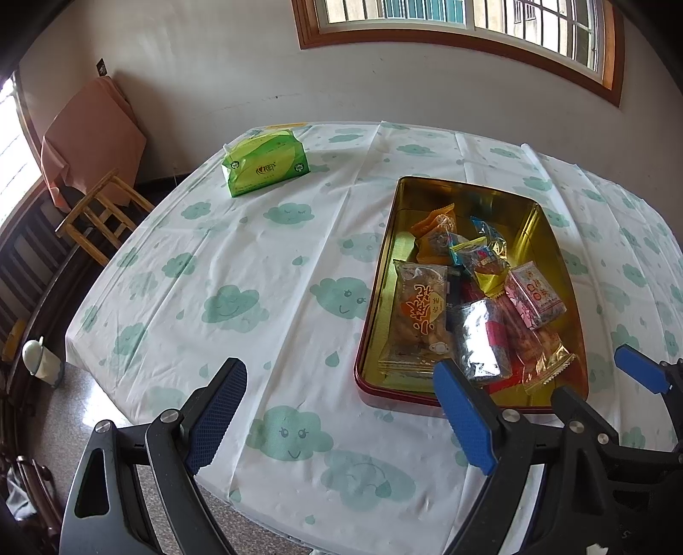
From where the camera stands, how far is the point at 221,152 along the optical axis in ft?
1.80

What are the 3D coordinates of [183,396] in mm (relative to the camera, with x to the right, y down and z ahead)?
(-148, 100, 202)

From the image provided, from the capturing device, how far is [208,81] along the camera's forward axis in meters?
1.05

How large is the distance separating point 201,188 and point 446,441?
54.6 centimetres

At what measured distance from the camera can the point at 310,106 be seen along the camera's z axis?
3.601ft

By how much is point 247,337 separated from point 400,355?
142 millimetres

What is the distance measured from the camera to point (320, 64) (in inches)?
35.38

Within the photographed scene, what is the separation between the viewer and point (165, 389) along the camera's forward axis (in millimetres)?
207

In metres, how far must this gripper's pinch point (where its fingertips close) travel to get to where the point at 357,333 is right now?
0.10

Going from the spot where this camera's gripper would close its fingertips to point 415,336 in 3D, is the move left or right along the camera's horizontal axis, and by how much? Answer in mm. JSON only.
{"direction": "right", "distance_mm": 54}

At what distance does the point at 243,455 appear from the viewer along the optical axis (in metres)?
0.17

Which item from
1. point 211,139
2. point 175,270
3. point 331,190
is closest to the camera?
point 175,270

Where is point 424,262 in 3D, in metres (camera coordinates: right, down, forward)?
(0.080, -0.026, 0.236)

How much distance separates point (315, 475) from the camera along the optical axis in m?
0.16

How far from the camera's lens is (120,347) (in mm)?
241

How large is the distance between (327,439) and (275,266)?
0.611 feet

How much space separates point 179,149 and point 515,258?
2.15 m

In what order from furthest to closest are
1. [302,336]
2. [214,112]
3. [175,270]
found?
1. [214,112]
2. [175,270]
3. [302,336]

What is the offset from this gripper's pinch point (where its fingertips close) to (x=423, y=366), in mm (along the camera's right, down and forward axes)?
(59, 19, 42)

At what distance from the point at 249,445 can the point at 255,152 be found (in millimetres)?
395

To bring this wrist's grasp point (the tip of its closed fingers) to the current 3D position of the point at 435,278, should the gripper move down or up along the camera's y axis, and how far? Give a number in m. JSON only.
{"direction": "up", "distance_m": 0.044}

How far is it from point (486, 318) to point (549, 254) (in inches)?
5.29

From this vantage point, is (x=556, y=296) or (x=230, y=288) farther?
(x=230, y=288)

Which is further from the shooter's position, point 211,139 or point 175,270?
point 211,139

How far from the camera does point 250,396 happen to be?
19.9 cm

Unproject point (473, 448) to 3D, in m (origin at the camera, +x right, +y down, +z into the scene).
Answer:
(0.043, 0.051, 0.066)

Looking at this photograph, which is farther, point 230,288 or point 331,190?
point 331,190
